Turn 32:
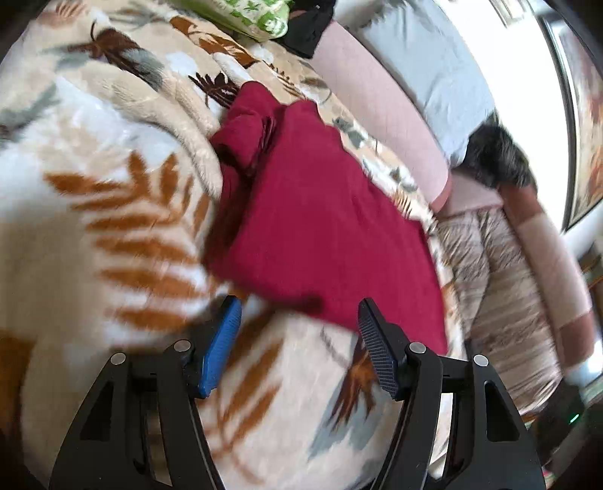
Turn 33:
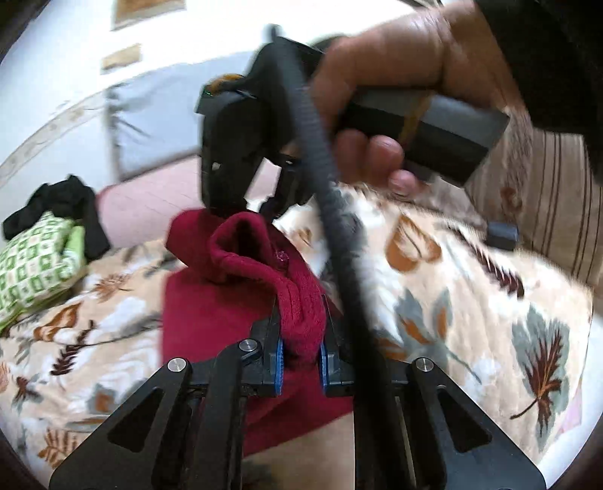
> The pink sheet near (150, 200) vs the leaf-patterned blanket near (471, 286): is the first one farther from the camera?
yes
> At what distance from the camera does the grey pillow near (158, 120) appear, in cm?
Looks like 52.9cm.
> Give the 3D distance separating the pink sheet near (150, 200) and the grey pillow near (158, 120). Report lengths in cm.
It's about 26.7cm.
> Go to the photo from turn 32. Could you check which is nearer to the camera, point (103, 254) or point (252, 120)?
Point (103, 254), it seems.
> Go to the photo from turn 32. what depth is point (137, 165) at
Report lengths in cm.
9.3cm or so.
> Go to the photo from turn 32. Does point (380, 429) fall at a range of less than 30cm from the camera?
yes
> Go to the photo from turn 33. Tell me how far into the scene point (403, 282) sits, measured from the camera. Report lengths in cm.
That's 29.5cm.
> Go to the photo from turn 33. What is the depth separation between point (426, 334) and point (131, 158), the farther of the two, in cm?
It's 30.6cm farther away.
